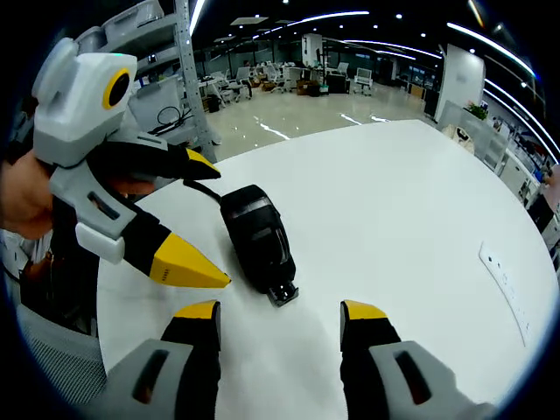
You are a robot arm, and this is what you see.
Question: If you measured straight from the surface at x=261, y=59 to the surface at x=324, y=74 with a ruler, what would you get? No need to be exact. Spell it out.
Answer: two thousand two hundred twenty millimetres

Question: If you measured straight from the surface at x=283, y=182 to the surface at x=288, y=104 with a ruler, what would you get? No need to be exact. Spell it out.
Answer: three thousand six hundred fifty-nine millimetres

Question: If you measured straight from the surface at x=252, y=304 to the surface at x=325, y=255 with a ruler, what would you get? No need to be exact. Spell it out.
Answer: ninety-eight millimetres

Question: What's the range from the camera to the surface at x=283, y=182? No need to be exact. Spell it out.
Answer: two hundred ninety-eight millimetres

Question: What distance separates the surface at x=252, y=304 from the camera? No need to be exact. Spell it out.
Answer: one hundred seventy-one millimetres

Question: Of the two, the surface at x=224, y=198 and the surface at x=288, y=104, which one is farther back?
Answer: the surface at x=288, y=104

